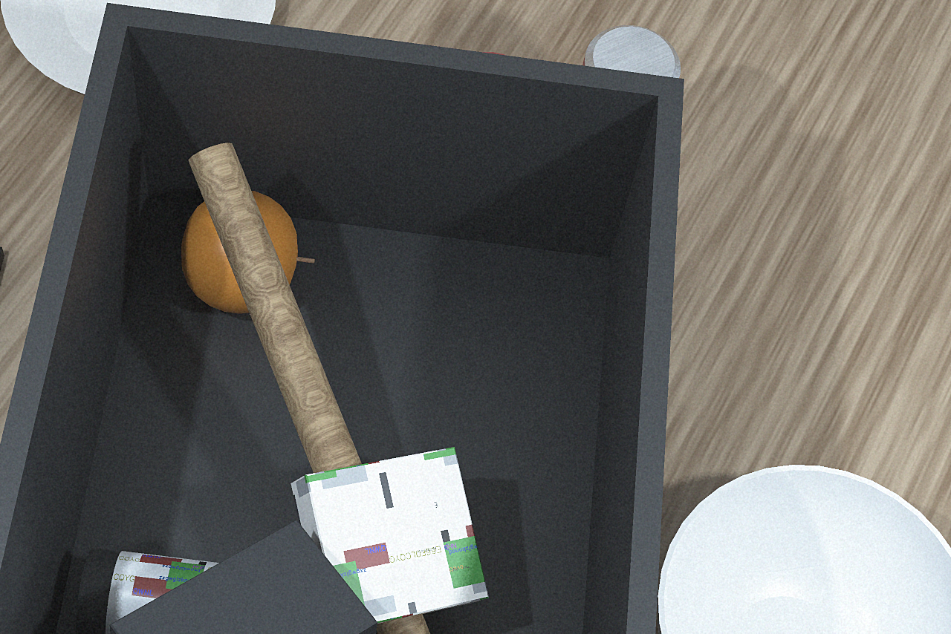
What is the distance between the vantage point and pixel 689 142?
3.778ft

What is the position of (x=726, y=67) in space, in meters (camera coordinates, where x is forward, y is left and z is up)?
(1.181, -0.159, 0.158)

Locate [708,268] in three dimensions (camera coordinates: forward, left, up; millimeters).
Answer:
(1110, -139, 29)

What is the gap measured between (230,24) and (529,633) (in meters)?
0.356

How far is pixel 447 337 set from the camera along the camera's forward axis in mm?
1068

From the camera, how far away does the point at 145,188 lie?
107.8 cm

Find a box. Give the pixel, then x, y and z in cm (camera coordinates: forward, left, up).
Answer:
(396,532), at (93.1, 4.0, -10.8)

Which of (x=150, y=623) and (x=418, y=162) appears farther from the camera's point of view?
(x=418, y=162)

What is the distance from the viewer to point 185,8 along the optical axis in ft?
3.810

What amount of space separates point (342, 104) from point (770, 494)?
0.308 metres

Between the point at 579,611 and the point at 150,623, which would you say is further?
the point at 579,611

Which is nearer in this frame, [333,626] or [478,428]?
[333,626]

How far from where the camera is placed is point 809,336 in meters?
1.093

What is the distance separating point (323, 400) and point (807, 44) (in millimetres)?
440

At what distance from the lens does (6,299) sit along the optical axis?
1.058m

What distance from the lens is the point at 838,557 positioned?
100.8cm

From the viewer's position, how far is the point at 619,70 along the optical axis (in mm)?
1007

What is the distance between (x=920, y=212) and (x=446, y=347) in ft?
1.021
